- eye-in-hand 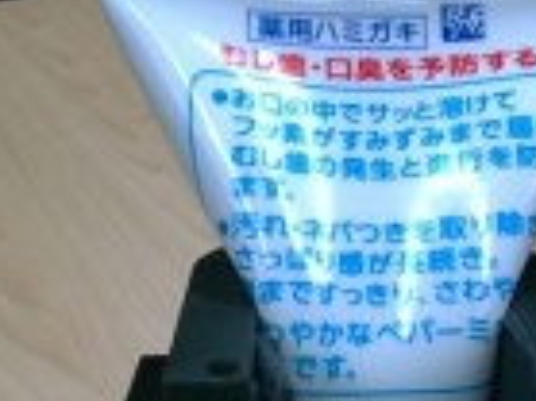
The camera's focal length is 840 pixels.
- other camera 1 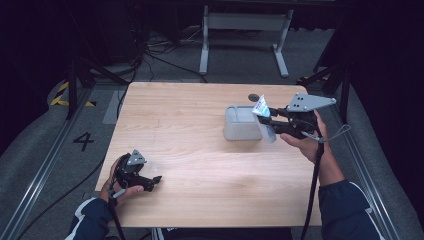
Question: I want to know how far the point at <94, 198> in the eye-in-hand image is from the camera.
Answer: 45.8 centimeters

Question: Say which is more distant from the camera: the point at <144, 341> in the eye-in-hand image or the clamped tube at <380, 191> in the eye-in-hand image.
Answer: the point at <144, 341> in the eye-in-hand image

